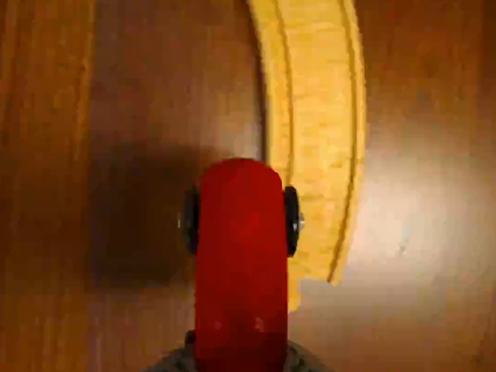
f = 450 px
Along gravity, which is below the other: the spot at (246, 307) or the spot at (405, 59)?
spot at (405, 59)
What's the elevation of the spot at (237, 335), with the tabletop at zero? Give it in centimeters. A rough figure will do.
9
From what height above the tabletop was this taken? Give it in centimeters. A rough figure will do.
19
